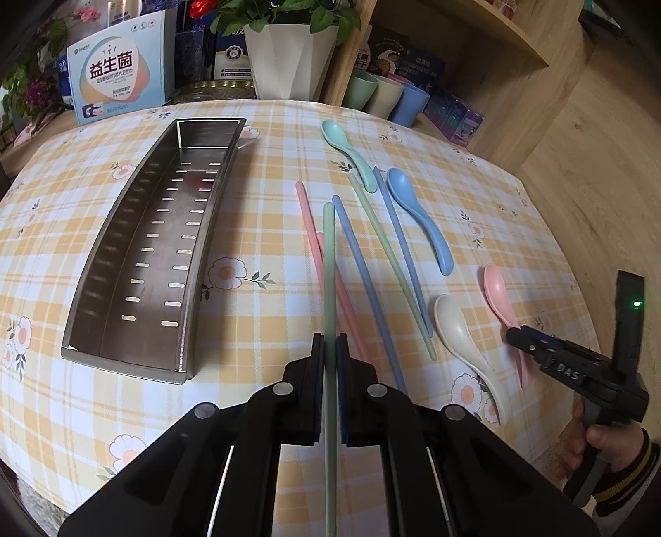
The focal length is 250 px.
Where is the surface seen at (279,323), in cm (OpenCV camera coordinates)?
(-3.5, 3.5, 17.9)

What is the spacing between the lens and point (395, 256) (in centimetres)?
24.0

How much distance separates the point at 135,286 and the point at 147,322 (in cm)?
3.5

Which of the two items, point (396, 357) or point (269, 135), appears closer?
point (396, 357)

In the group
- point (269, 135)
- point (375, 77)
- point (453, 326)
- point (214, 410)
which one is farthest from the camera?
point (375, 77)

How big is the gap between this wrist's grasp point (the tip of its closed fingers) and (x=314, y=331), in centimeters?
5.4

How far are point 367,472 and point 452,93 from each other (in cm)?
84.9

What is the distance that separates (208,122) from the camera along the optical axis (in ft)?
0.791

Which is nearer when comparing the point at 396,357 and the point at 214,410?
the point at 214,410

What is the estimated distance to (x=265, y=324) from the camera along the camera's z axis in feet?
0.577

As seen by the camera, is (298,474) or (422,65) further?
(422,65)

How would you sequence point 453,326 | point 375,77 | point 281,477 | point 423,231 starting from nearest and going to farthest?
point 281,477, point 453,326, point 423,231, point 375,77

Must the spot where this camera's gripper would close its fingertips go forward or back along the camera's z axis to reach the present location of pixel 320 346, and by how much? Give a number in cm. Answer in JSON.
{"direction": "back", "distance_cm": 2.4}

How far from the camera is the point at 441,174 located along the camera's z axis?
374 millimetres

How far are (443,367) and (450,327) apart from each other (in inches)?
1.39

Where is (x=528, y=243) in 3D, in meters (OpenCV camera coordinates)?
(0.361, -0.055, 0.355)

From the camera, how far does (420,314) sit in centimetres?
21.4

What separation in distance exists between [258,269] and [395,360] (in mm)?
129

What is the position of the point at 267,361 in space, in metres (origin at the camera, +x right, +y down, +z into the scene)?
(-0.042, 0.059, 0.163)

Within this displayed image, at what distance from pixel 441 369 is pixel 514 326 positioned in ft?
0.410

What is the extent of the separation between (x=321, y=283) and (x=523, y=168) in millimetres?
693

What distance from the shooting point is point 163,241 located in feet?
0.615

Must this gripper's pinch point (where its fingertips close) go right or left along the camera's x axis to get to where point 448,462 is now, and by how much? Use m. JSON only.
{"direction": "right", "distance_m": 0.032}

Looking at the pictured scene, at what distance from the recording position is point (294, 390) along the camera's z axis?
0.245 feet

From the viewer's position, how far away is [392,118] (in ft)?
1.640

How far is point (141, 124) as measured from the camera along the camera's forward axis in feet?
0.914

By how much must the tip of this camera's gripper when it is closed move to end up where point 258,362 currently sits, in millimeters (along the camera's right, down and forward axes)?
(-47, 25, 30)
